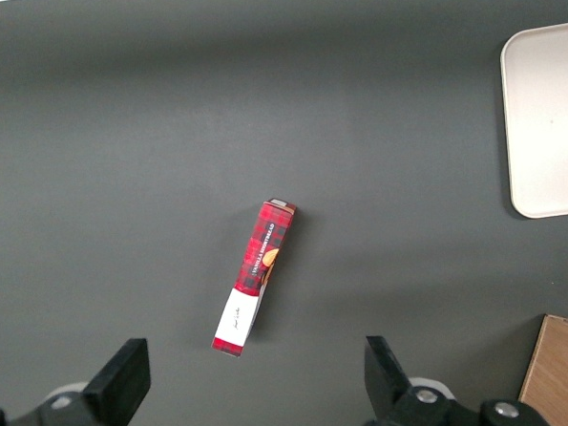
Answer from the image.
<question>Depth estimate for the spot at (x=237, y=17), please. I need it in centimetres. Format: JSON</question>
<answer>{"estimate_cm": 53.9}</answer>
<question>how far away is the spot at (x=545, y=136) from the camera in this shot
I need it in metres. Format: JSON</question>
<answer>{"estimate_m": 0.538}</answer>
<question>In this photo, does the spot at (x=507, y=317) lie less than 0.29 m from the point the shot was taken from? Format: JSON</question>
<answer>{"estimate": false}</answer>
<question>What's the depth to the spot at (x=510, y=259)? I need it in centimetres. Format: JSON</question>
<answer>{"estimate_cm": 55.3}</answer>
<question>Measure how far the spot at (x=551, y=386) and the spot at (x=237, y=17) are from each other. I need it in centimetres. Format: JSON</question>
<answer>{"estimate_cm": 69.0}</answer>
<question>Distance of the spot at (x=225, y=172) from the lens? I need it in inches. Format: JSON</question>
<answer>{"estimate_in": 22.0}</answer>
